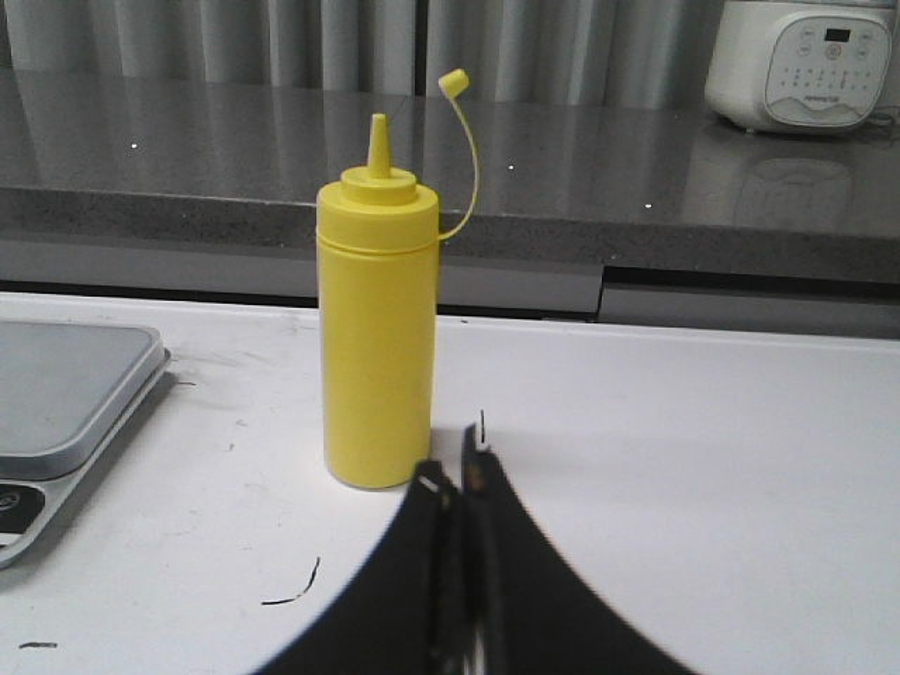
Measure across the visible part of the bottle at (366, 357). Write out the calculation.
Real size ≈ 17.6 cm
Edge pixels: (344, 481), (401, 168)
Size in pixels = √((401 - 344)² + (481 - 168)²) = 318 px
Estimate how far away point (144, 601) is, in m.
0.318
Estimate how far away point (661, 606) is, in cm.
32.9
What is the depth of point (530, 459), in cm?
42.7
